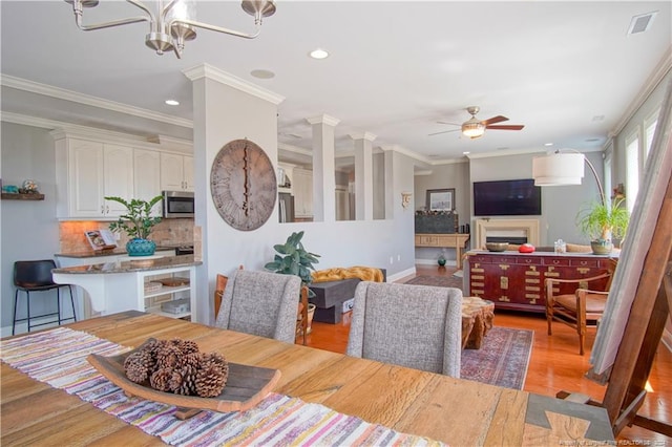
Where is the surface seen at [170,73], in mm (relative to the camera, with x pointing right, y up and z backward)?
(-1481, 1340, -3309)

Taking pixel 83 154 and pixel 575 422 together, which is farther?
pixel 83 154

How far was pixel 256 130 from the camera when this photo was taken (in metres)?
3.80

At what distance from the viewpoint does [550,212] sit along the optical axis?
8.38 m

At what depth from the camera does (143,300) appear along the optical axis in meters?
2.89

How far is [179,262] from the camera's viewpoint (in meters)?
3.20

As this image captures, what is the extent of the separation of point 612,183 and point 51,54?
26.4ft

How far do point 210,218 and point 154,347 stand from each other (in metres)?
2.37

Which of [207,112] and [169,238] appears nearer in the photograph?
[207,112]

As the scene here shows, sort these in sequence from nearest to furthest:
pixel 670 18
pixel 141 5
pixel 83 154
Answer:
pixel 141 5, pixel 670 18, pixel 83 154

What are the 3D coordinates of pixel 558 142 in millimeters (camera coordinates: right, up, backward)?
(4300, 1576, -7152)

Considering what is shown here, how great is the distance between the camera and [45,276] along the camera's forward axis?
4.24 m

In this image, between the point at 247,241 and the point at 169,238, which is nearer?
the point at 247,241

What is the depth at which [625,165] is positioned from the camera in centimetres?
543

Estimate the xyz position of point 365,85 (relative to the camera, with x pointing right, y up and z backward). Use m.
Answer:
(0.30, 1.41, -3.76)

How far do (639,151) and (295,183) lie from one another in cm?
560

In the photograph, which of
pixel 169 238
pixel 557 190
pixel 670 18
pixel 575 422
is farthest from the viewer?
pixel 557 190

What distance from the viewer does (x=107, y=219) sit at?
483 cm

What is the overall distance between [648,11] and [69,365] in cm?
371

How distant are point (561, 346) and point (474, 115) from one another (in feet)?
9.30

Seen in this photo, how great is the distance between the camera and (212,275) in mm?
3270

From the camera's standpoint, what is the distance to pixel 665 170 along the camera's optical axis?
1.22 meters

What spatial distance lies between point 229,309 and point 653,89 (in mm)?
4597
